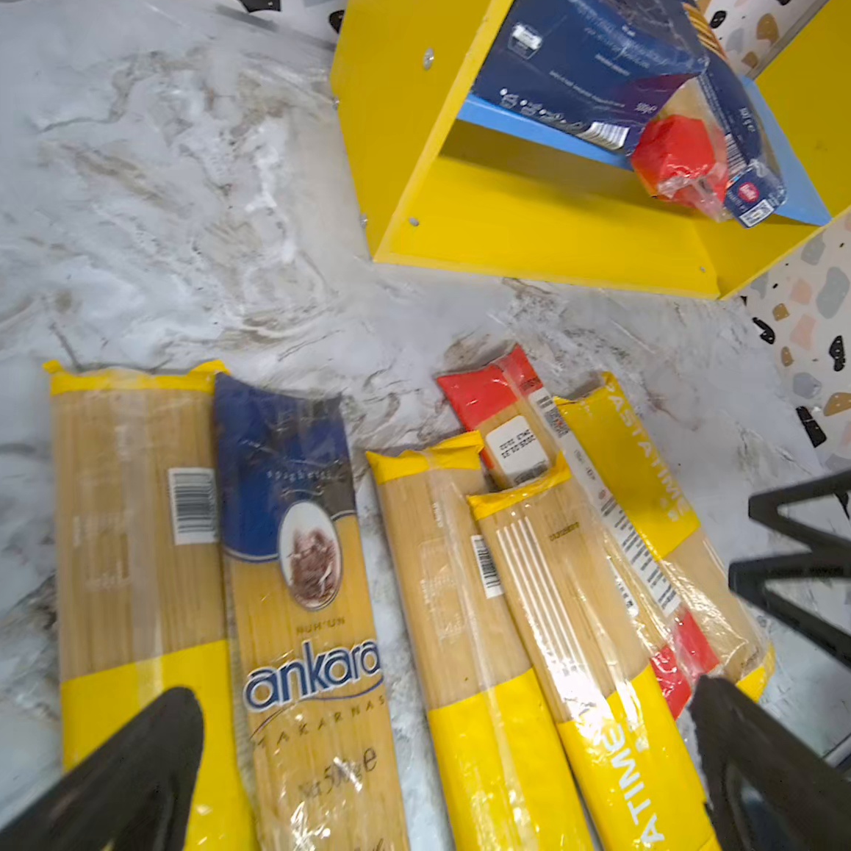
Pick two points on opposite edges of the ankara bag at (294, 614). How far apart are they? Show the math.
Real span: about 7.4 cm
Opposite edges: (233, 622), (370, 605)
Span in the image = sqrt((370 - 233)^2 + (622 - 605)^2) = 138 px
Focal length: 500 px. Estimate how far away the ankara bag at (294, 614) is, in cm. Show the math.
Distance = focal length * real span / span in the image = 500 * 7.4 / 138 = 26.8 cm
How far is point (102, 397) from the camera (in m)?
0.256
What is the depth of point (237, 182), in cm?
37.9
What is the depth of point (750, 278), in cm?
62.7
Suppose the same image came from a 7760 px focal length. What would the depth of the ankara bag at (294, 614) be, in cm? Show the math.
Distance = focal length * real span / span in the image = 7760 * 7.4 / 138 = 416.1 cm
